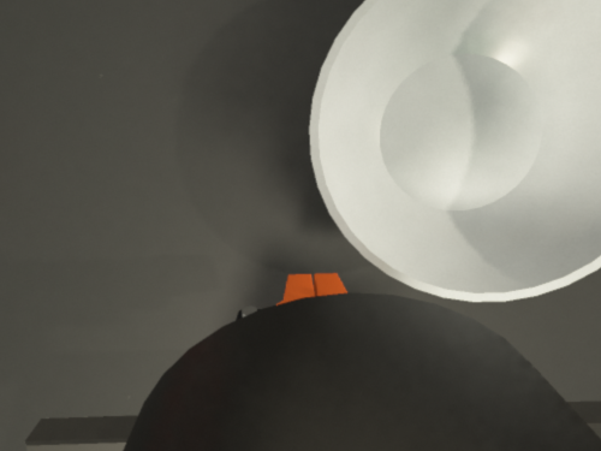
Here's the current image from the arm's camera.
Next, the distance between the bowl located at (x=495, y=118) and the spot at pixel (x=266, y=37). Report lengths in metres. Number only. 0.098
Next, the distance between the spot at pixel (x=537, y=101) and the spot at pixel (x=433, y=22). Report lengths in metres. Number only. 0.051
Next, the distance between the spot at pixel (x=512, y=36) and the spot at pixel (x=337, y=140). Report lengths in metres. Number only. 0.074
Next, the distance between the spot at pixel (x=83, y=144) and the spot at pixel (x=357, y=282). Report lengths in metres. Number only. 0.140
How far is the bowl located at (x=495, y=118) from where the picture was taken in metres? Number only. 0.144
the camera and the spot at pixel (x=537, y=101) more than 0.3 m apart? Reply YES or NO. NO
